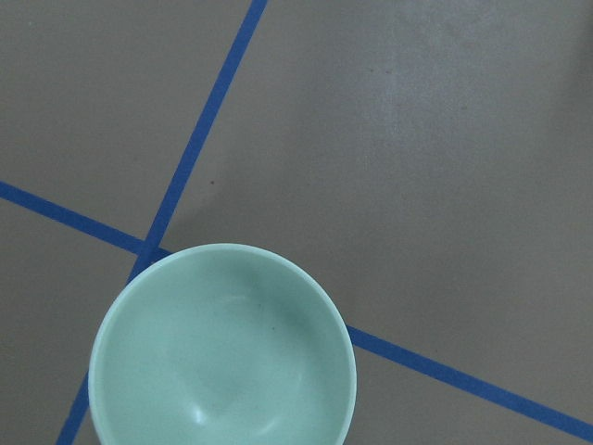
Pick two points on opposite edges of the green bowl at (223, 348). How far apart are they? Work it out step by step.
Physical span: about 12.1 cm
Edge pixels: (94, 344), (350, 344)
Span in pixels = 350 - 94 = 256 px
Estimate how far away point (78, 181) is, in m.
0.265
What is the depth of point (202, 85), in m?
0.268
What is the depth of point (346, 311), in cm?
25.7
